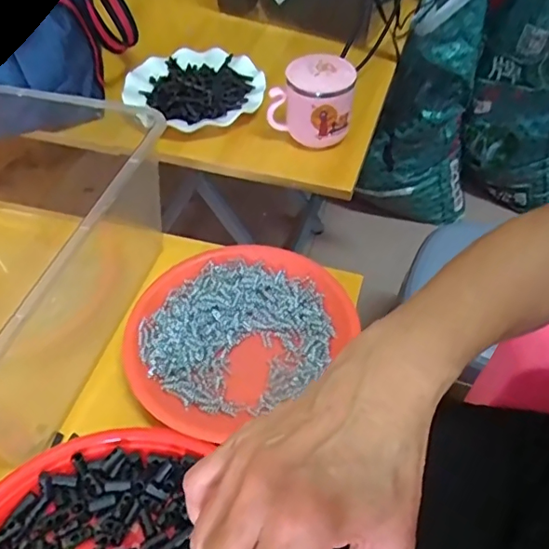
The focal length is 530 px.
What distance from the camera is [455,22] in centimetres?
90.7

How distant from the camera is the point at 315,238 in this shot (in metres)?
1.256

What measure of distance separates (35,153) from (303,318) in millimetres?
427

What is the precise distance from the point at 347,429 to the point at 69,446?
25.4 centimetres

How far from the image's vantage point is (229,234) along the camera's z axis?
1.007 m

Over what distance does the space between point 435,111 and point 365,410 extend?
0.956 m

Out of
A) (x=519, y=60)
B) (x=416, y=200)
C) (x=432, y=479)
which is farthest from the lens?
(x=416, y=200)

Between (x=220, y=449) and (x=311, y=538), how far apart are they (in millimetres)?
68

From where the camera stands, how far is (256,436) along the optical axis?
0.789 ft

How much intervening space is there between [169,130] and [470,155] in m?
0.862

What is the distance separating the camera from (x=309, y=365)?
17.63 inches

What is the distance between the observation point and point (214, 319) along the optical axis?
47.1 cm

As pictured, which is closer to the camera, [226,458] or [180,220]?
[226,458]

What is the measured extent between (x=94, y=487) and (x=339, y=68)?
0.493 metres

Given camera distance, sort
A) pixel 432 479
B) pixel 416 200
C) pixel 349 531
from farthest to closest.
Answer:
pixel 416 200
pixel 432 479
pixel 349 531

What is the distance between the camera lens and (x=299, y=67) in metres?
0.599

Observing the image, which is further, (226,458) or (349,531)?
(226,458)

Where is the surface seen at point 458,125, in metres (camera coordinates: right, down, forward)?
(0.404, -0.329, 1.176)

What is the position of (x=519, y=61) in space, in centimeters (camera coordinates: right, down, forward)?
(47.2, -40.9, 102.9)

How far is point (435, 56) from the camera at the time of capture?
3.061ft

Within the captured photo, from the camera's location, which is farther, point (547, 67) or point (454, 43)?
point (547, 67)

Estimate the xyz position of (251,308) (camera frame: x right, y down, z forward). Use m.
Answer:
(-0.021, 0.031, 0.487)

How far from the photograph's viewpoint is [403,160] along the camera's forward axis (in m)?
1.169
